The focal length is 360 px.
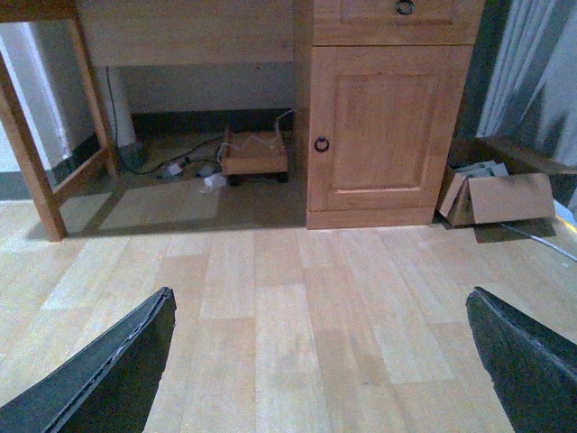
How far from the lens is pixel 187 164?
1598mm

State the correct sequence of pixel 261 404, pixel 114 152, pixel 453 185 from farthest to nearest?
pixel 114 152, pixel 453 185, pixel 261 404

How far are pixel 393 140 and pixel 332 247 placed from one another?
13.78 inches

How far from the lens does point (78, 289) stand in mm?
904

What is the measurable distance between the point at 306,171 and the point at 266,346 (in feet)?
1.762

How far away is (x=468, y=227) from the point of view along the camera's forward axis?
1.114 metres

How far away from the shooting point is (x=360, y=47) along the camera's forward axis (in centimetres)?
88.4

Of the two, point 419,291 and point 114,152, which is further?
point 114,152

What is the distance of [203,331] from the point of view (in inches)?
30.88

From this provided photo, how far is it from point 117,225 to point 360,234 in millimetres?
780

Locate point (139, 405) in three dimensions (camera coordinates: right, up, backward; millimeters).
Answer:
(-34, -42, -81)

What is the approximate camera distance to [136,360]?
0.079 m

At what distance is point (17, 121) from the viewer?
2.985 ft

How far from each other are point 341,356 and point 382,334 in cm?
11.2

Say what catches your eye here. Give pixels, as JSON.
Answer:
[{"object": "cardboard box", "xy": [496, 193]}]

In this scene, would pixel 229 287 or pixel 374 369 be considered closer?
pixel 374 369

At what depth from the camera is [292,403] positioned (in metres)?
0.641

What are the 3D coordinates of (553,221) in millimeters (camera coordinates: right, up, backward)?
(843, -2, -1135)
